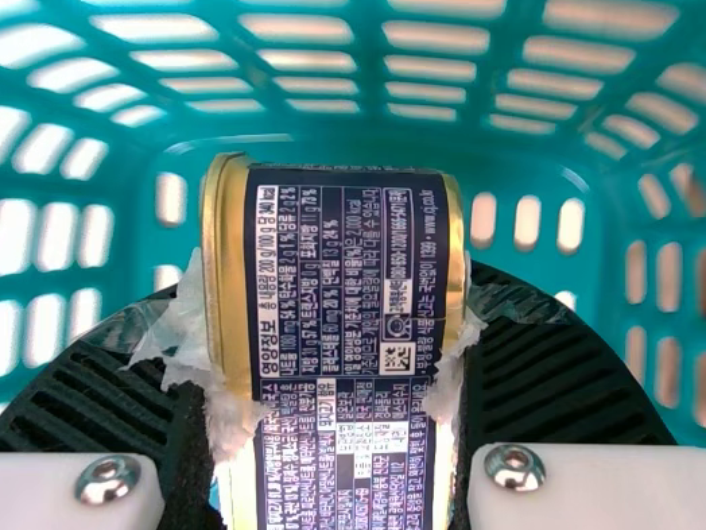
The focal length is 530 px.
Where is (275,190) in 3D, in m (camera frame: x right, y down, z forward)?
(-0.014, -0.013, 0.097)

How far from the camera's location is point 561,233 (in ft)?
0.681

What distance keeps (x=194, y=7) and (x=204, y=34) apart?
0.042ft

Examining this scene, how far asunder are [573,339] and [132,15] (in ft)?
0.406

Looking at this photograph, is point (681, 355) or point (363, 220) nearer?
point (363, 220)

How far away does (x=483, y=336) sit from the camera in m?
0.101

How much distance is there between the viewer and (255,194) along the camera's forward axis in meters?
0.096

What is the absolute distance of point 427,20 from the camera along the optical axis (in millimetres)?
123

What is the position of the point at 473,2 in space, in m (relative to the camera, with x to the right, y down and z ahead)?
(0.026, -0.057, 0.113)

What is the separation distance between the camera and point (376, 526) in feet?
0.356

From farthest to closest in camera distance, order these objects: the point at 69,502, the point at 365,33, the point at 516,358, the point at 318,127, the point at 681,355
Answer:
the point at 318,127, the point at 681,355, the point at 365,33, the point at 516,358, the point at 69,502

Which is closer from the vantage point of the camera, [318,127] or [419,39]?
[419,39]

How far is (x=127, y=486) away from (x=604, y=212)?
0.638ft

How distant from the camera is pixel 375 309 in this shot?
99 millimetres

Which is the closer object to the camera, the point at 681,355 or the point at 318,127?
the point at 681,355

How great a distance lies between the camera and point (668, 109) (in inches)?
5.66

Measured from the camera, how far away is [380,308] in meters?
0.099

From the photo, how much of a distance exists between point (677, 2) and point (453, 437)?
0.099m

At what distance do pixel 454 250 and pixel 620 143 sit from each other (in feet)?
0.360

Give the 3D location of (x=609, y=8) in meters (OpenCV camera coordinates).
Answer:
(0.054, -0.054, 0.108)

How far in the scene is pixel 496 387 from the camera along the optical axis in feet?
0.292

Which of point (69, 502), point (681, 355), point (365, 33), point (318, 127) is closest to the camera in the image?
point (69, 502)
